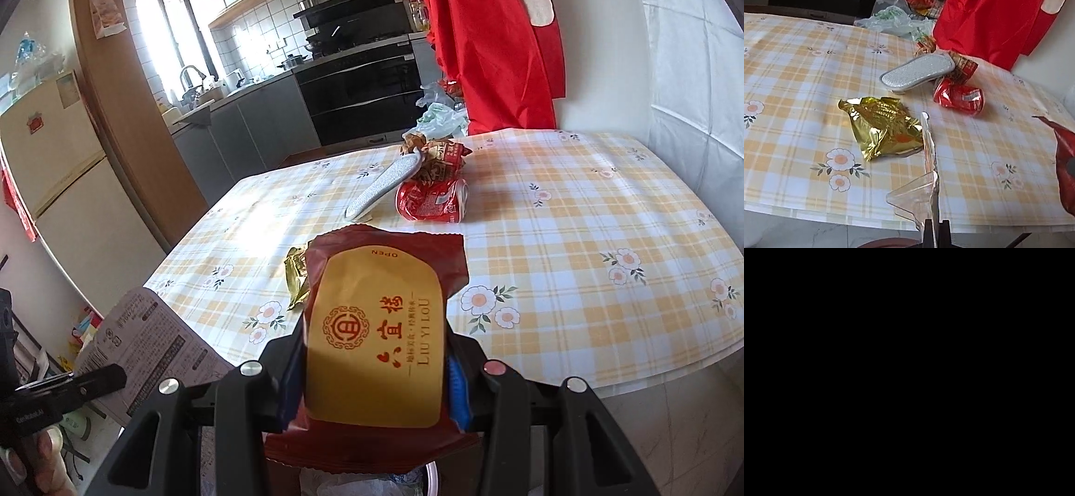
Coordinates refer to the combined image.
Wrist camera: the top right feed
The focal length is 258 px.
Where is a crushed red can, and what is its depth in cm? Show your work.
Location: (960, 96)
Edge pixels: (936, 88), (983, 106)
Size in the image = sqrt((983 - 936)**2 + (106 - 88)**2) = 50 px
Actual size ~ 10.0 cm
Distance = focal length * actual size / size in the image = 258 * 10.0 / 50 = 51.6 cm
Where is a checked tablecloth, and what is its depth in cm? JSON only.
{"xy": [748, 99], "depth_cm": 32.4}
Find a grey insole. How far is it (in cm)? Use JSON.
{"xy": [916, 73], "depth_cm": 48.1}
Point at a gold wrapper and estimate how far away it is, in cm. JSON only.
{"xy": [885, 129], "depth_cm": 36.7}
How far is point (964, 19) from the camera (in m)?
0.734
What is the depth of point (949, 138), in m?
0.452
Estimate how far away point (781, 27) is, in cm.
51.6
